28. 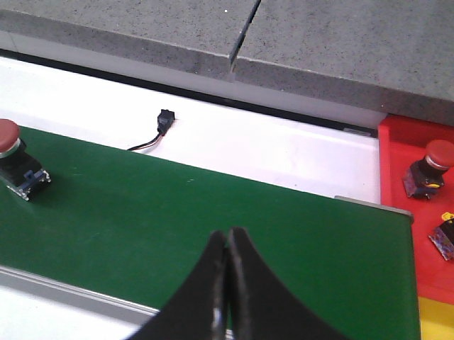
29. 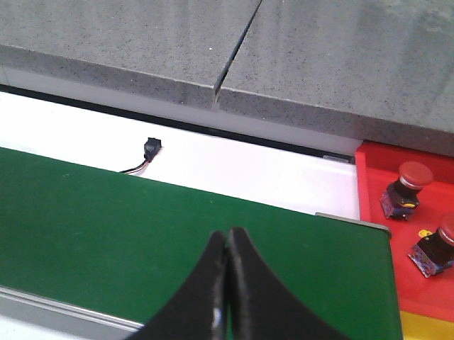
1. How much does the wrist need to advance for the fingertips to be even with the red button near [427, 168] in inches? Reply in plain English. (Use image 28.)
Around 11.1 in forward.
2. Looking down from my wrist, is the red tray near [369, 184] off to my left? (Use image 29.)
no
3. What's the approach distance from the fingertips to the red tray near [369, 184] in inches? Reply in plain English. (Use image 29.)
Looks like 14.3 in.
